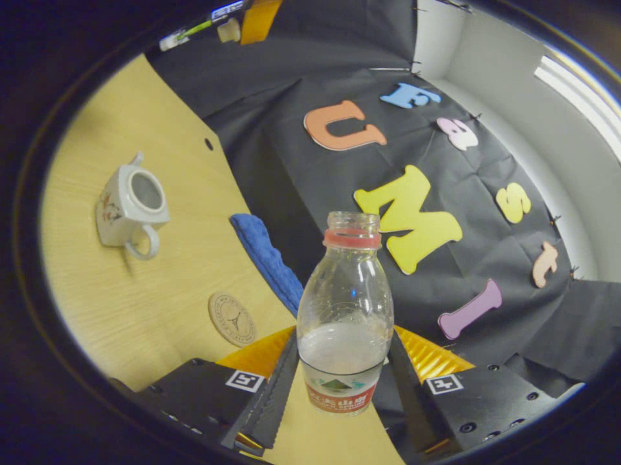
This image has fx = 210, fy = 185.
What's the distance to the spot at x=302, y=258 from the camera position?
roughly 68.7cm

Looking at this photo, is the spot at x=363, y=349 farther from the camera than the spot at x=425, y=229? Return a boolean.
false

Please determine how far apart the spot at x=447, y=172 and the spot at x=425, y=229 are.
roughly 33.3cm

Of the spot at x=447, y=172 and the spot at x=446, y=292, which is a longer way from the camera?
the spot at x=447, y=172

